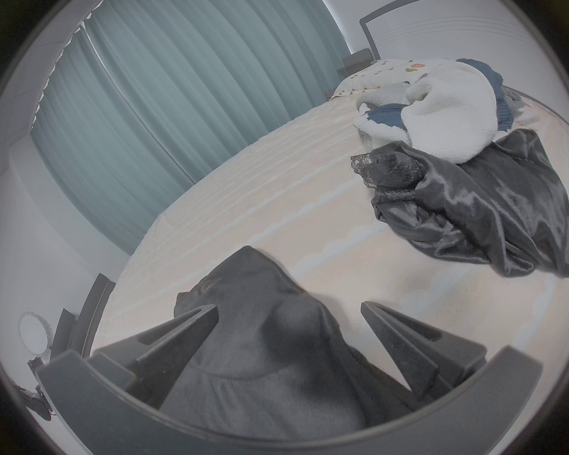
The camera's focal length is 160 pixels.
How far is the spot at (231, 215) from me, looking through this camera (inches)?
Roughly 12.4 inches from the viewpoint.
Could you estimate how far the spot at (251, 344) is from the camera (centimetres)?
10.5 centimetres, roughly.
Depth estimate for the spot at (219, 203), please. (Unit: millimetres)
Its depth is about 408 millimetres.
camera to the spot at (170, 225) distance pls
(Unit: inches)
About 23.2 inches.
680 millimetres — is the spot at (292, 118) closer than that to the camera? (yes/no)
No.
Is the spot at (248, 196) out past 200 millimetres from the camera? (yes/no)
Yes.
